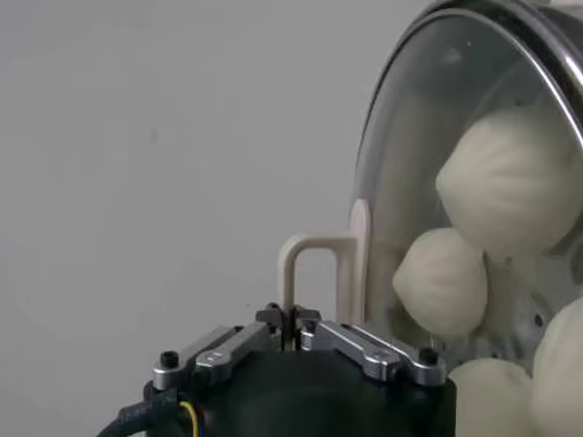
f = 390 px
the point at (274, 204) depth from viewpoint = 0.529m
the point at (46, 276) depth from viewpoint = 0.505m
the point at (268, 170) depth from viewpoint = 0.532m
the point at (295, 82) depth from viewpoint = 0.543m
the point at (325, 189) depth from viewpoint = 0.534m
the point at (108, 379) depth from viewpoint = 0.500m
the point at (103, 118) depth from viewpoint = 0.524m
